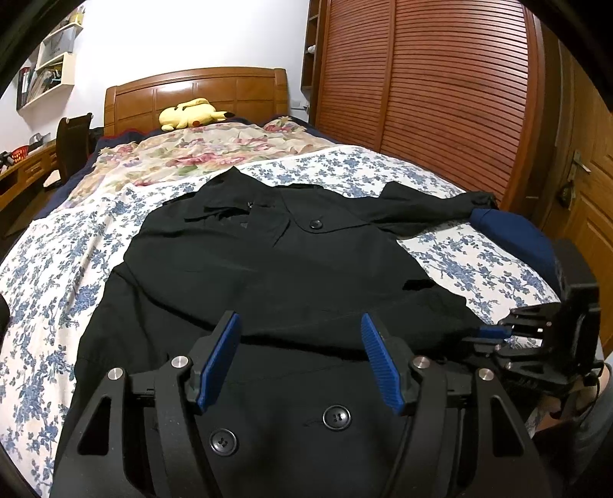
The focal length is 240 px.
Where along the depth axis is point column 204, row 378, counting from the camera, in centimeters?
Answer:
6.9 centimeters
is the camera less than 65 centimeters away from point column 240, row 278
Return a boolean.
Answer:
true
what depth is point column 296, row 284 at
I need it in centimeters.
Answer:
28.9 centimeters
Distance of point column 484, row 151 from camera < 37 centimeters? Return a boolean.
Answer:
false
Please tell me the depth of point column 427, row 128 as seen from the camera. I need it in centimeters.
Answer:
69.4 centimeters
Guess how far point column 377, row 81 is from the lens. I need it in centimeters.
Answer:
82.4 centimeters
Estimate depth: point column 223, row 266. I need it in centimeters.
Answer:
29.8 centimeters
how far is it point column 204, row 378 to point column 377, row 81
I need it in centimeters.
Answer:
121.1 centimeters
